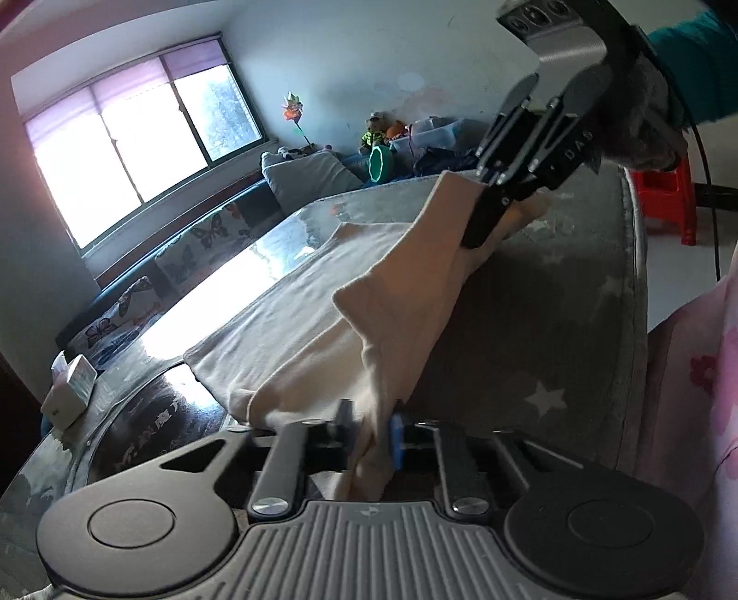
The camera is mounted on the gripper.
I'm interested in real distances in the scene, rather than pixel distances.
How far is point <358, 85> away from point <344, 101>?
0.21 m
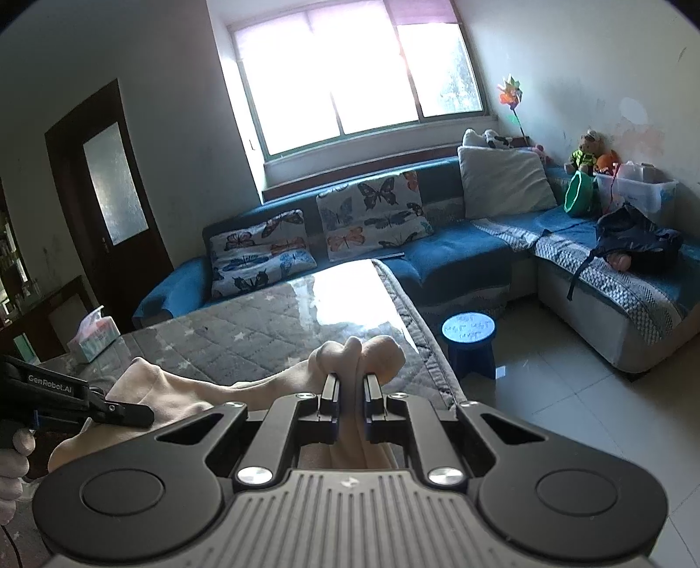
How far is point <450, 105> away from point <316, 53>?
1.30 m
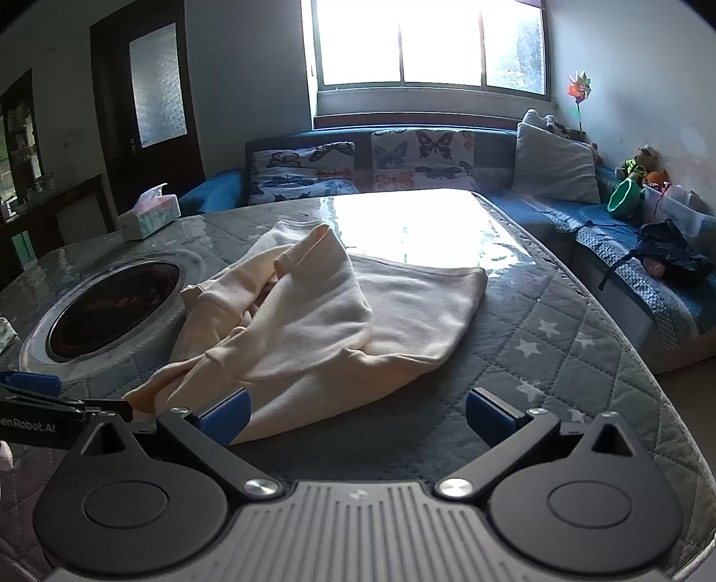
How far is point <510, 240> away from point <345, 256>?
0.26 m
